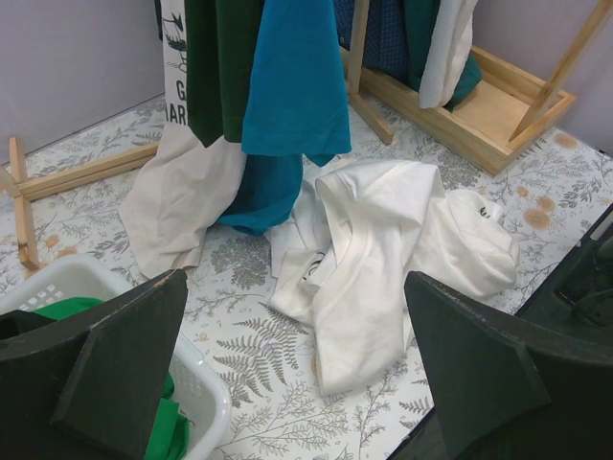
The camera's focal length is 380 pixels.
1. Any idea how far the surface at (517, 344) is from the surface at (296, 266), in centimeters?
44.2 centimetres.
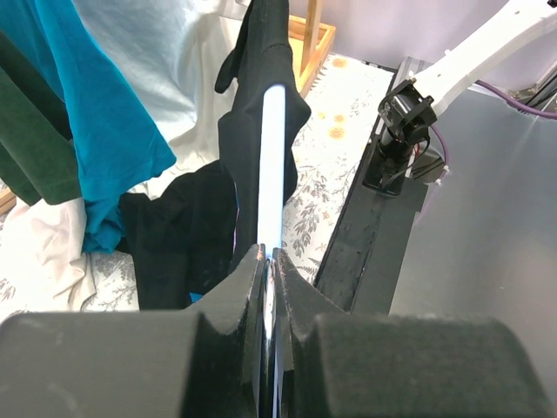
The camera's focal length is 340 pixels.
2. Any idea how far the surface at (119, 53) is from the surface at (96, 192), in centimeters?
31.8 centimetres.
